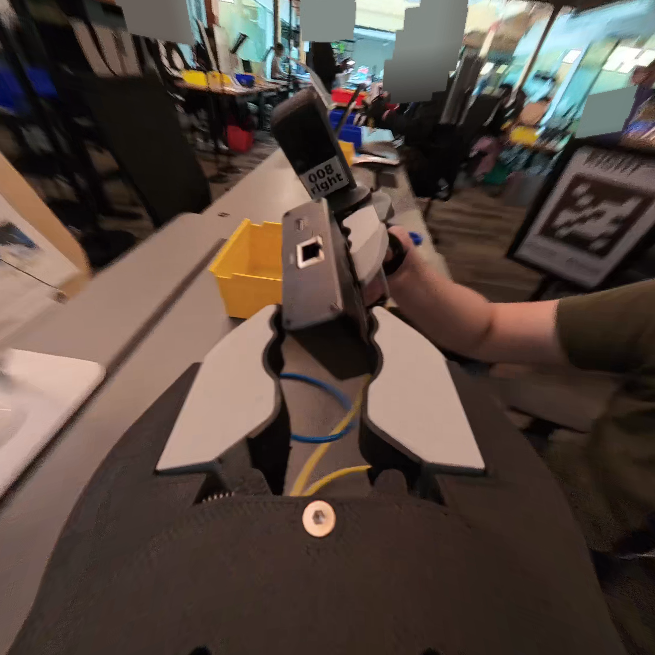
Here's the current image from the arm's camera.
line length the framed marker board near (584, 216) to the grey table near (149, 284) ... 97.2 cm
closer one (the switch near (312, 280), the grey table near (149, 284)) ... The switch
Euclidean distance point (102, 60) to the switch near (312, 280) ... 369.4 cm
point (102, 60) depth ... 234.0 cm
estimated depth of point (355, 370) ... 14.8 cm
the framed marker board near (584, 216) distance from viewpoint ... 64.0 cm
